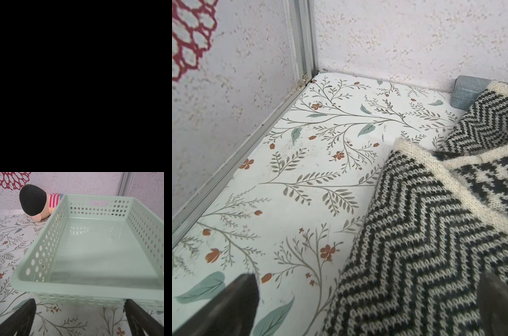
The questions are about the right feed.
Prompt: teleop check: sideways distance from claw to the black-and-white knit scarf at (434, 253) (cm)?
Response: 4.5 centimeters right

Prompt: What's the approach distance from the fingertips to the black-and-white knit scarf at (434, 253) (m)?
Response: 0.062 meters

